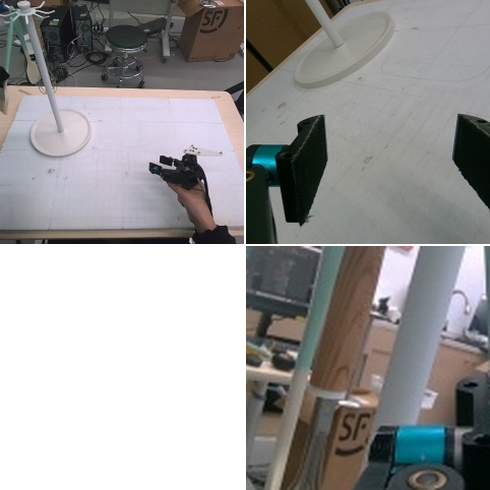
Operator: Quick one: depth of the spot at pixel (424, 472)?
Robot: ~7cm
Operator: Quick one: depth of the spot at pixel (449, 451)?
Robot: ~8cm
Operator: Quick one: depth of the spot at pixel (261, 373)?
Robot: ~161cm
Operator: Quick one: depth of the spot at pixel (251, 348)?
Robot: ~180cm
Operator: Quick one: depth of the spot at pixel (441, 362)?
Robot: ~339cm
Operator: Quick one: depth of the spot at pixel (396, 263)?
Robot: ~355cm
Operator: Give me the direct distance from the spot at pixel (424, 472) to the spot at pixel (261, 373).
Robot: ~157cm
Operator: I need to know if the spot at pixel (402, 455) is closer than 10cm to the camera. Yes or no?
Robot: yes
